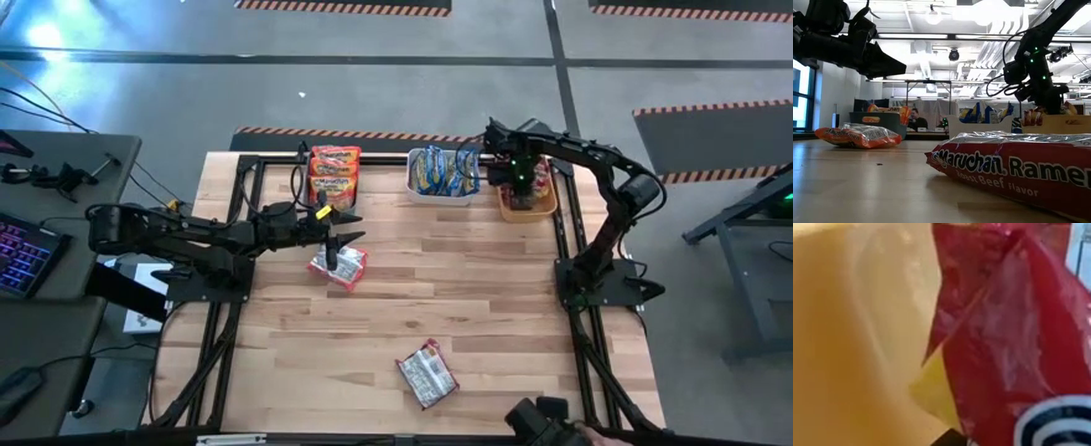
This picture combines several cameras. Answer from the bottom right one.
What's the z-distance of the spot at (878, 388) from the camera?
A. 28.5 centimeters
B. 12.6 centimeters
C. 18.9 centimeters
C. 18.9 centimeters

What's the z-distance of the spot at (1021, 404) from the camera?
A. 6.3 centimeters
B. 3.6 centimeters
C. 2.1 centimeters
A. 6.3 centimeters

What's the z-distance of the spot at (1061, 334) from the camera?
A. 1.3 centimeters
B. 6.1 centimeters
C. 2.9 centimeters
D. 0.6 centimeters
B. 6.1 centimeters

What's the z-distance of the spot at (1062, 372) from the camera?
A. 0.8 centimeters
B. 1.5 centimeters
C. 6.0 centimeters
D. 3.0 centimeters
C. 6.0 centimeters

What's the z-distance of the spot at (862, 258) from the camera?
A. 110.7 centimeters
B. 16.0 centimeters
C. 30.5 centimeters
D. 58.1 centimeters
B. 16.0 centimeters

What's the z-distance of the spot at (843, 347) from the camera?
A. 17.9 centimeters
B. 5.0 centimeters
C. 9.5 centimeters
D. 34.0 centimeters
A. 17.9 centimeters

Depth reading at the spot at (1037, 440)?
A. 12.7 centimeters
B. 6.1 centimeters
B. 6.1 centimeters

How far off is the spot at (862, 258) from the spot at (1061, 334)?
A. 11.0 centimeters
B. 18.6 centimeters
A. 11.0 centimeters

